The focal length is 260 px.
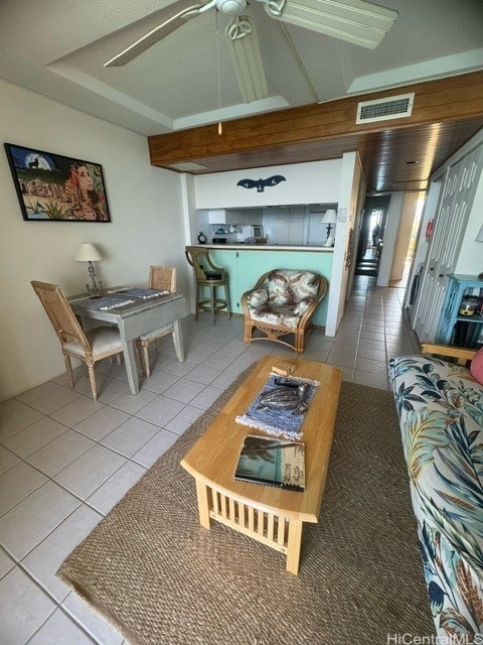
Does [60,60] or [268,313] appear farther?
[268,313]

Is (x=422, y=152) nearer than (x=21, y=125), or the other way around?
(x=21, y=125)

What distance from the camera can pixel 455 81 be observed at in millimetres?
1930

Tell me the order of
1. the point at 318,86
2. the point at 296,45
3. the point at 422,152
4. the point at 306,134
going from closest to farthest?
the point at 296,45
the point at 318,86
the point at 306,134
the point at 422,152

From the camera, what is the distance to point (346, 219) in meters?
2.98

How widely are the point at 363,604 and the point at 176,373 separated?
2039 millimetres

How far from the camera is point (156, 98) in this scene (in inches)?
98.2

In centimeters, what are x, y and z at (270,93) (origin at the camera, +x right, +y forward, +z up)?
(26, 233, 205)

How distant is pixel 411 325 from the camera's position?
383 cm

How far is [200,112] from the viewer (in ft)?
9.25

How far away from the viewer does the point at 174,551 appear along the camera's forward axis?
116cm

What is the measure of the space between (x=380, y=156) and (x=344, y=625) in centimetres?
404

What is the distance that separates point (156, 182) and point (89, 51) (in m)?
1.66

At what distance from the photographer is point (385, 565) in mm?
1104

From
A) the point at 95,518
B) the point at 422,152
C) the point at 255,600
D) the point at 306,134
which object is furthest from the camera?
the point at 422,152

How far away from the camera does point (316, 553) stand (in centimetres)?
114

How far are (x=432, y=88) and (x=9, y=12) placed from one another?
2753 millimetres

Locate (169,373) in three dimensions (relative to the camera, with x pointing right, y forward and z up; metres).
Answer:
(-0.72, 2.60, -0.51)

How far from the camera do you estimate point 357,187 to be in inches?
140

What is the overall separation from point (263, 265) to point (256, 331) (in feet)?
3.16

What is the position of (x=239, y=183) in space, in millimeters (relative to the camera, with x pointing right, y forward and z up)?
(-22, 3811, 2020)

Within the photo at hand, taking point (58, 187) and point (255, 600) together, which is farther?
point (58, 187)

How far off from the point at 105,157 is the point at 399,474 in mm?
3754
